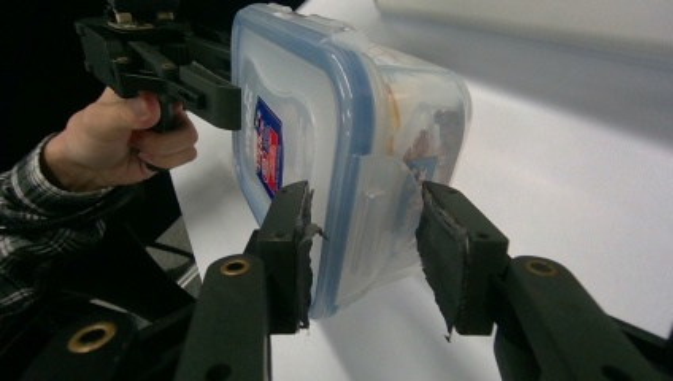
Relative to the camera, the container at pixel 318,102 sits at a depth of 99 mm.
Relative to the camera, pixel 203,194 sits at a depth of 348 mm.
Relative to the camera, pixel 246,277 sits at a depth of 66 mm.
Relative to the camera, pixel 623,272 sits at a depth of 143 mm.
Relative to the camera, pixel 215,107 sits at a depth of 172 mm.
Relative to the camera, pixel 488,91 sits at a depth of 233 mm.
